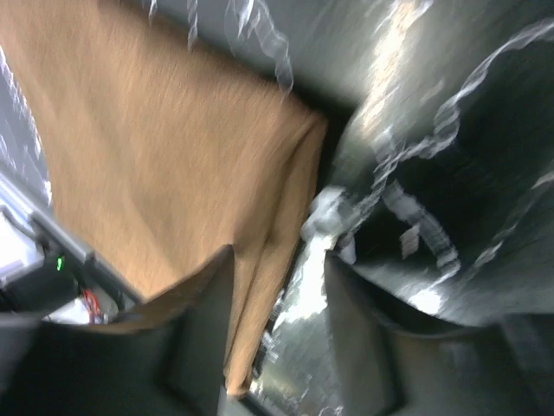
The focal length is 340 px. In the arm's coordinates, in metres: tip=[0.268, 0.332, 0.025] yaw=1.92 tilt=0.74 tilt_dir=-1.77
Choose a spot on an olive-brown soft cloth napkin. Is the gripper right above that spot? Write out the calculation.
Olive-brown soft cloth napkin: pixel (182, 156)
Where the gripper would land: (286, 248)
Error right in the picture ~ -0.062 m
Error up in the picture ~ 0.031 m
Picture right, in the arm's axes = (cos(yaw), sin(yaw)) = (cos(1.92), sin(1.92)) = (-0.342, 0.940)
Picture up, in the arm's axes = (-sin(yaw), cos(yaw)) = (-0.940, -0.342)
Move = error right * picture right + error up * picture up = -0.062 * (-0.342, 0.940) + 0.031 * (-0.940, -0.342) = (-0.008, -0.069) m
New position = tip + move = (0.268, 0.332) + (-0.008, -0.069) = (0.260, 0.263) m
Distance to move = sqrt((-0.008)**2 + (-0.069)**2) = 0.069 m
Lined up (within 0.02 m)? 0.069 >= 0.02, so no
